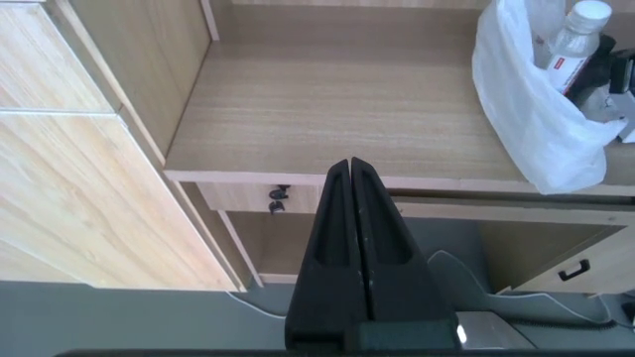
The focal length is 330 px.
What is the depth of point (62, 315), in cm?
103.0
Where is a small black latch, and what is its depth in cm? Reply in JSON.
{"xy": [279, 193], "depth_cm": 50.9}
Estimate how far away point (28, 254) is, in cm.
78.6
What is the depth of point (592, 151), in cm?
39.9
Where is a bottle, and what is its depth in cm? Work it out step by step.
Position in the image: (571, 44)
Endpoints: (559, 31), (592, 54)
Size in the image = √((592 - 559)² + (54 - 31)²) = 40 px
True size ≈ 4.9 cm
Depth = focal length · true size / size in the image = 330 · 4.9 / 40 = 40.4 cm
